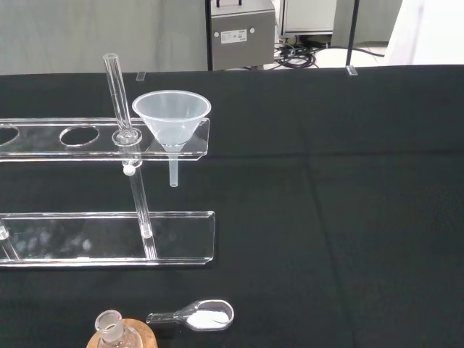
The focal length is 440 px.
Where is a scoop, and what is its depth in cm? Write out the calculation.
Pixel: (208, 315)
Edges: (148, 315), (233, 315)
Size in pixels = 233 - 148 = 85 px
True size: about 10.6 cm
Depth = focal length * true size / size in pixels = 440 * 10.6 / 85 = 54.9 cm
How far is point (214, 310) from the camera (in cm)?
55.2
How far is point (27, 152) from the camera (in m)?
0.50
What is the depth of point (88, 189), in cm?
73.6
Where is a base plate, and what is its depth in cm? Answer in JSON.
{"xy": [44, 239], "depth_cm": 65.2}
